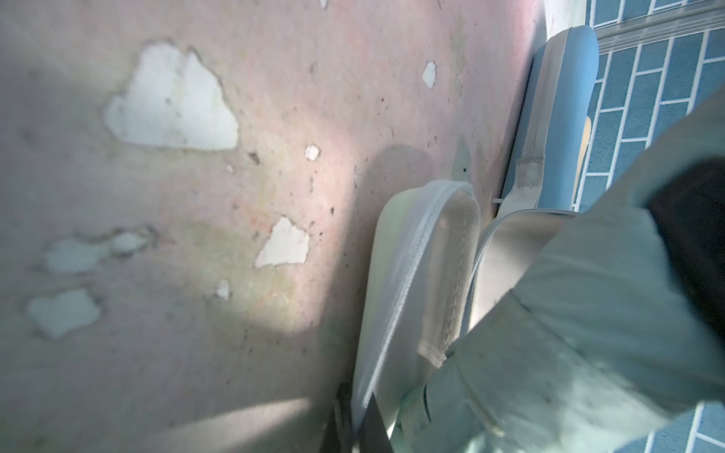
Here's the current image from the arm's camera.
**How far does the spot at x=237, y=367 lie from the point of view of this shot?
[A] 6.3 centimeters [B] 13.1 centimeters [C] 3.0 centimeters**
A

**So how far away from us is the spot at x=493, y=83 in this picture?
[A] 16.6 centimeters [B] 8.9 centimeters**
A

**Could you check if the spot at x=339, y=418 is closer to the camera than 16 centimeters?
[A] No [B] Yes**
B

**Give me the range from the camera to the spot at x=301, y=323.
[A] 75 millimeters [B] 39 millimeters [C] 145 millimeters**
A

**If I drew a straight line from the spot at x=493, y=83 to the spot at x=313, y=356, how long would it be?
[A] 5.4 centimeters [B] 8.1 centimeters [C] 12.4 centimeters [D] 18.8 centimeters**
D

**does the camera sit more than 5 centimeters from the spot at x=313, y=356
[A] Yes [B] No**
A

